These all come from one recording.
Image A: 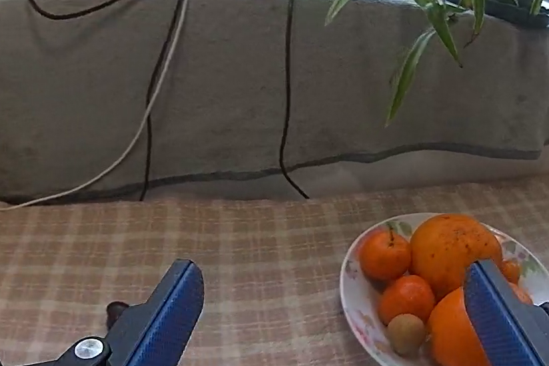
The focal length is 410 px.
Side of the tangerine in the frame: right.
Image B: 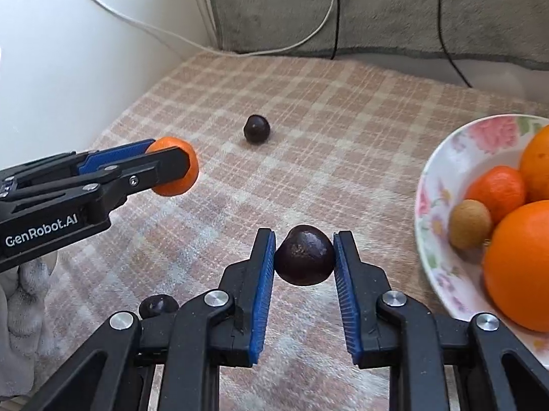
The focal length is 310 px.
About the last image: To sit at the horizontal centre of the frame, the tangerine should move left.
